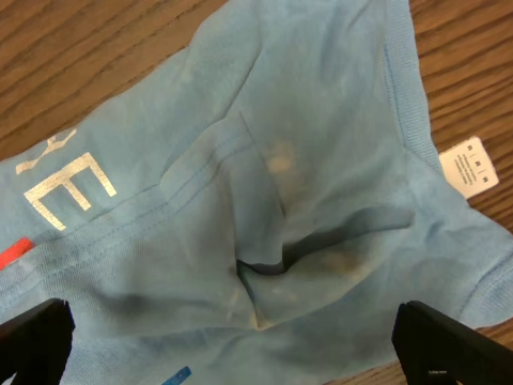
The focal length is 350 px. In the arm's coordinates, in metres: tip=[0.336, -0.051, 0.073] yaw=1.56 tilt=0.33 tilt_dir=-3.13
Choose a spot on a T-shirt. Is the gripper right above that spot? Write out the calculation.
T-shirt: pixel (239, 213)
Where the gripper would land: (234, 255)
Offset right in the image ≈ 0.002 m
Offset up in the image ≈ 0.019 m
Image right, in the arm's axes = (cos(yaw), sin(yaw)) = (cos(1.56), sin(1.56)) = (0.011, 1.000)
Image up, in the arm's axes = (-sin(yaw), cos(yaw)) = (-1.000, 0.011)
Move = offset right × image right + offset up × image up = 0.002 × (0.011, 1.000) + 0.019 × (-1.000, 0.011) = (-0.019, 0.002) m
Goal = tip + move = (0.336, -0.051) + (-0.019, 0.002) = (0.317, -0.049) m
Distance to move = √((-0.019)² + 0.002²) = 0.019 m
Lined up (within 0.02 m)? 0.019 < 0.02, so yes
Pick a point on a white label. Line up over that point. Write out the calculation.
White label: pixel (465, 159)
Where the gripper would land: (234, 255)
Offset right in the image ≈ 0.114 m
Offset up in the image ≈ 0.043 m
Image right, in the arm's axes = (cos(yaw), sin(yaw)) = (cos(1.56), sin(1.56)) = (0.011, 1.000)
Image up, in the arm's axes = (-sin(yaw), cos(yaw)) = (-1.000, 0.011)
Move = offset right × image right + offset up × image up = 0.114 × (0.011, 1.000) + 0.043 × (-1.000, 0.011) = (-0.042, 0.114) m
Goal = tip + move = (0.336, -0.051) + (-0.042, 0.114) = (0.294, 0.063) m
Distance to move = √((-0.042)² + 0.114²) = 0.121 m
Lined up to begin with (within 0.02 m)? 0.121 ≥ 0.02, so no
